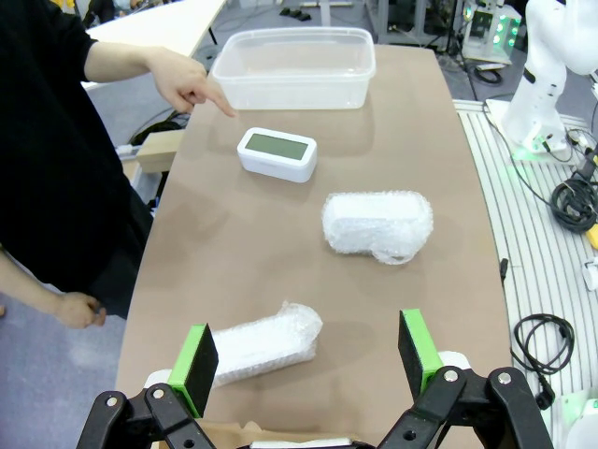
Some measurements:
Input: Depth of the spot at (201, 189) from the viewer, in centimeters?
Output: 60.9 centimeters
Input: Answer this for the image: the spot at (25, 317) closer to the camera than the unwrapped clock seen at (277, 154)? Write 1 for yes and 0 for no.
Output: 0
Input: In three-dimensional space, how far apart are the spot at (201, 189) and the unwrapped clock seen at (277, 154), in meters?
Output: 0.159 meters
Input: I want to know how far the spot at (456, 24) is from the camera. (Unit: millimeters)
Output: 2048 millimeters
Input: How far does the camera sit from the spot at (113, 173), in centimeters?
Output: 63.4 centimeters
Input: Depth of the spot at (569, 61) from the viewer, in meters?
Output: 0.476 meters
